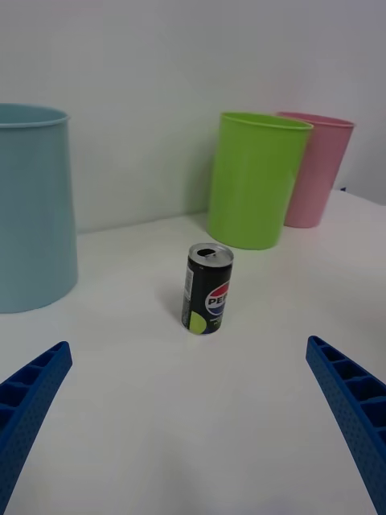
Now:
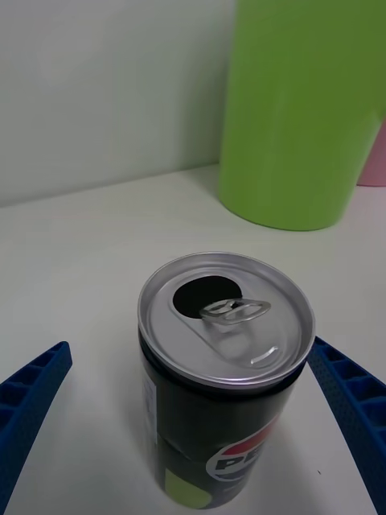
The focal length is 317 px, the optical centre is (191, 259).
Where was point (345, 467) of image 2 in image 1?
[256, 327]
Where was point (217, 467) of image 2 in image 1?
[208, 303]
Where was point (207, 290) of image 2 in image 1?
[206, 251]
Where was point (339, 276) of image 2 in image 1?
[269, 270]
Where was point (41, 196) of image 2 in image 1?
[108, 227]
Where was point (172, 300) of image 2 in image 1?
[196, 252]
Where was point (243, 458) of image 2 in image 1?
[216, 300]
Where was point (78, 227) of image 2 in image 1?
[133, 244]
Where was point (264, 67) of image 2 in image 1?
[230, 169]
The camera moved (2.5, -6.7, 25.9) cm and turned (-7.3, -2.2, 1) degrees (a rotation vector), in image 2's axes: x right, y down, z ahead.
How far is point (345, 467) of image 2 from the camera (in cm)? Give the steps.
Same point in image 1: (256, 327)
Lens distortion: small
Without the rotation = (256, 327) rotated by (7.3, 2.2, -1) degrees = (268, 285)
Disparity in y = 285 - 467 = -182 px
Pixels from centre = 285 - 259 = 26 px
Depth = (focal length * move down - pixels from centre * move ahead) / disparity = (317 * (-6.7) - 26 * 25.9) / (-182) = (-2123.9 - 673.4) / (-182) = -2797.3 / (-182) = 15.4 cm
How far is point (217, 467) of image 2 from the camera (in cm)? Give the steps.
Same point in image 1: (208, 303)
Lens distortion: small
Without the rotation = (208, 303) rotated by (7.3, 2.2, -1) degrees = (220, 262)
Disparity in y = 262 - 467 = -205 px
Pixels from centre = 262 - 259 = 3 px
Depth = (focal length * move down - pixels from centre * move ahead) / disparity = (317 * (-6.7) - 3 * 25.9) / (-205) = (-2123.9 - 77.7) / (-205) = -2201.6 / (-205) = 10.7 cm
